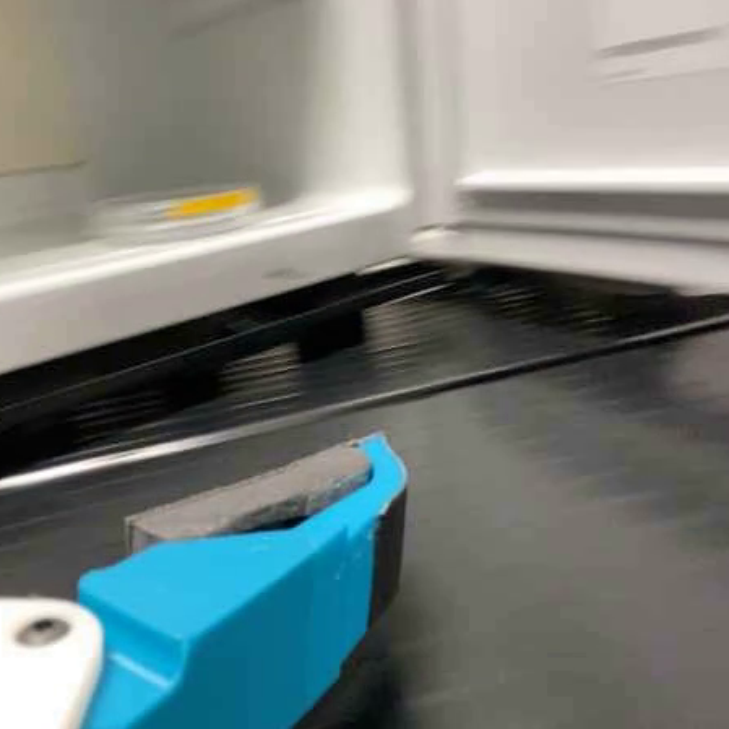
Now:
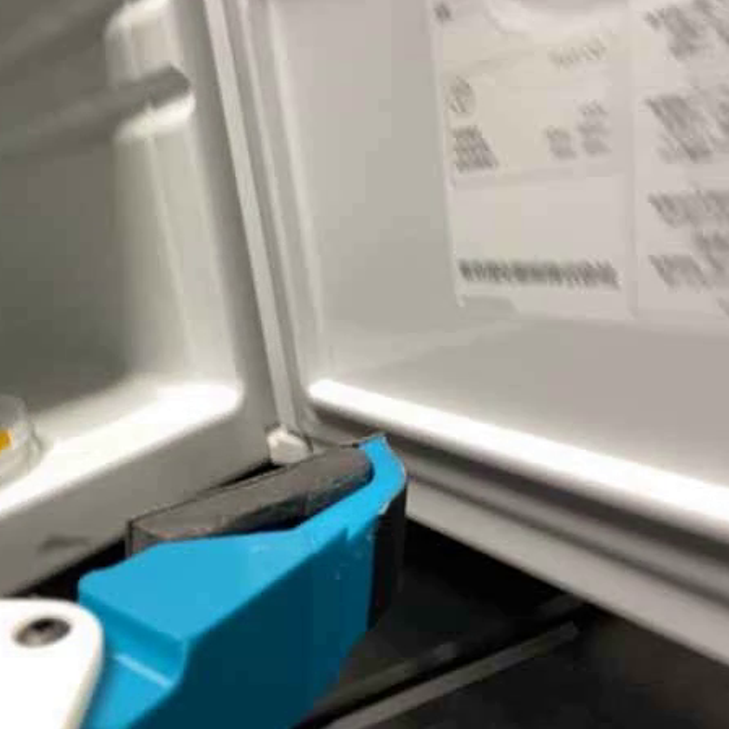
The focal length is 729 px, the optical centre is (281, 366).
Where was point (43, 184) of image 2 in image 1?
[233, 42]
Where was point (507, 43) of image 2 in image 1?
out of view
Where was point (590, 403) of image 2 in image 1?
[687, 133]
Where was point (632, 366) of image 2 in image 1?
[719, 97]
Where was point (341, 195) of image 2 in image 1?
[507, 15]
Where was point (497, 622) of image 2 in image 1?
[596, 341]
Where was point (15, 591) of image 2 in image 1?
[245, 303]
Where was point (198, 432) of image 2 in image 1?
[366, 220]
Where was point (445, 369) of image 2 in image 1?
[579, 136]
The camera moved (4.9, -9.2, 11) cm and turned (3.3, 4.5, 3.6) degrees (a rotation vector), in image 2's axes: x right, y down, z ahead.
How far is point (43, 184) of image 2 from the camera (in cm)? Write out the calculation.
Same point in image 1: (233, 42)
Lens distortion: small
Corrected for the turn = (233, 42) rotated by (-3.3, -4.5, -3.6) degrees = (158, 94)
Disparity in x = 158 - 43 = 115 px
Pixels from centre = 158 - 281 = -123 px
Depth = (focal length * move right - pixels from centre * move ahead) / disparity = (729 * 4.9 - (-123) * 11) / 115 = (3572.1 - (-1353)) / 115 = 4925.1 / 115 = 42.8 cm
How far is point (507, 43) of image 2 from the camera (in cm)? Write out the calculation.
Same point in image 1: out of view, so can't triangulate
Estimated depth ≈ 18.1 cm
